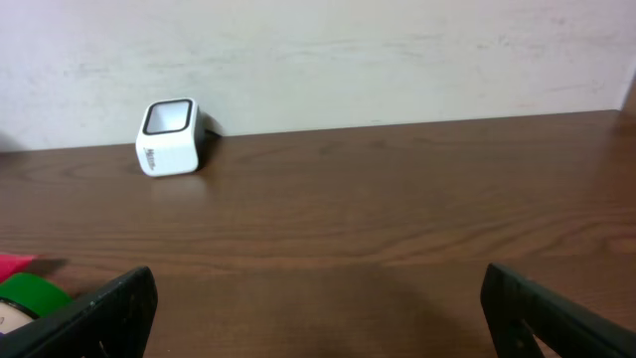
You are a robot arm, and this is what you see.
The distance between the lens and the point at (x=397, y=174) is 450mm.
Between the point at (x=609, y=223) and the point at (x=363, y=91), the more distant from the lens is the point at (x=363, y=91).
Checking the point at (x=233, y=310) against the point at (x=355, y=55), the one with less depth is the point at (x=233, y=310).
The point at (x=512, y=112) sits 581mm from the camera.
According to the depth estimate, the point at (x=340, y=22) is 505mm from the camera.
